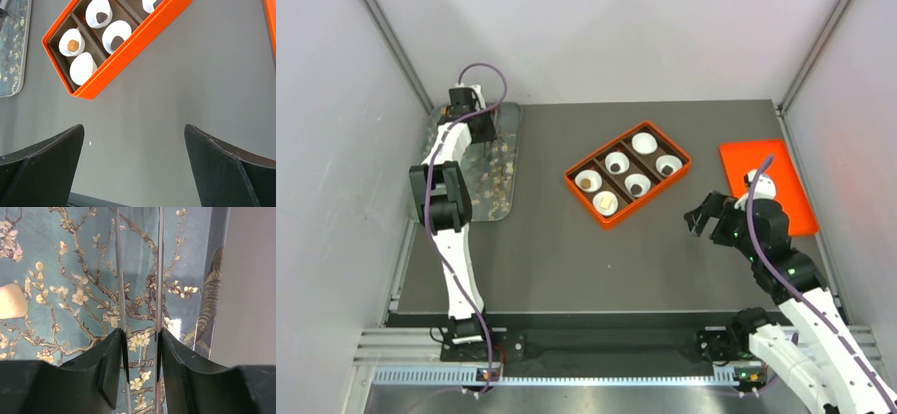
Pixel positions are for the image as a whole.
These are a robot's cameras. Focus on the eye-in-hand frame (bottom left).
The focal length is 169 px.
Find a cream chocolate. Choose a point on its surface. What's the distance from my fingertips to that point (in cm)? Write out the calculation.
Where the fingertips would meet: pixel (141, 332), depth ~ 14.9 cm
Cream chocolate: pixel (12, 301), depth ~ 15.7 cm
Ahead = object depth - fingertip depth = 15.7 - 14.9 = 0.8 cm
Right of the fingertips ~ -12.2 cm
Down from the fingertips ~ -2.8 cm
Straight-line distance = sqrt(ahead**2 + right**2 + down**2) = sqrt(0.8**2 + (-12.2)**2 + (-2.8)**2) = 12.5 cm
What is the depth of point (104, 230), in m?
0.166
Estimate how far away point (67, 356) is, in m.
0.177
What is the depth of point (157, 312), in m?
0.183
